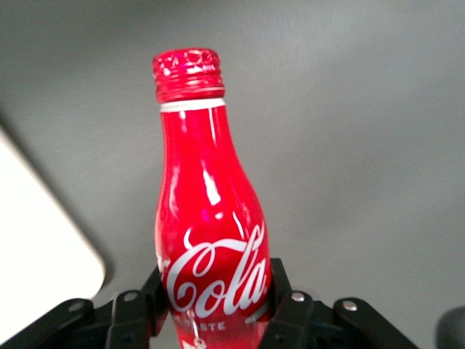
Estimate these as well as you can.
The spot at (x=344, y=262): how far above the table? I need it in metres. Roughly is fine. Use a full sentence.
Relative to the table, the height of the spot at (x=344, y=262) is 0.00m.
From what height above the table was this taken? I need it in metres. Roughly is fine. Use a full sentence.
The lens's height over the table is 0.32m.
